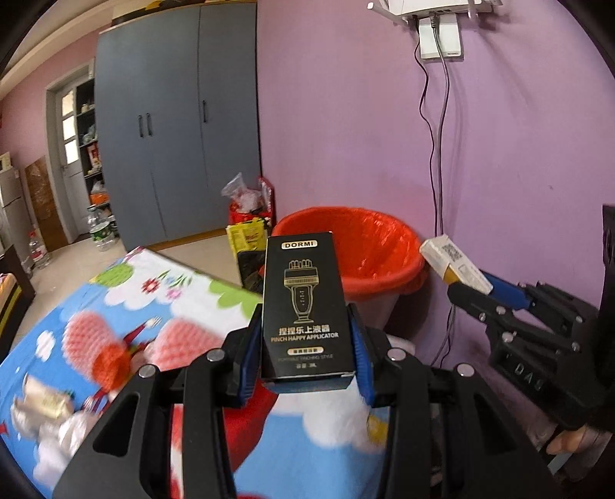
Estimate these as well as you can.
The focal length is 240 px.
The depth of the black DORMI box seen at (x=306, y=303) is 10.7 centimetres.
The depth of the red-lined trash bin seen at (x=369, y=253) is 52.0 centimetres.
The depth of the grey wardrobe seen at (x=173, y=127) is 125.5 centimetres.
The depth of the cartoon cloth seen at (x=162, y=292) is 33.1 centimetres.
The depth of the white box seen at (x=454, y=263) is 15.7 centimetres.
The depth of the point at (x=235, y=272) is 140.1 centimetres.
